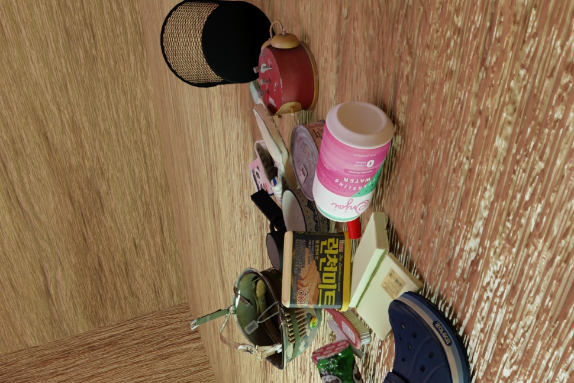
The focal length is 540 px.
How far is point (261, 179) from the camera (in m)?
1.200
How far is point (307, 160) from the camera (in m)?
0.889
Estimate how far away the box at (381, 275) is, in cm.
81.5
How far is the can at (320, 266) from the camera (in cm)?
90.1
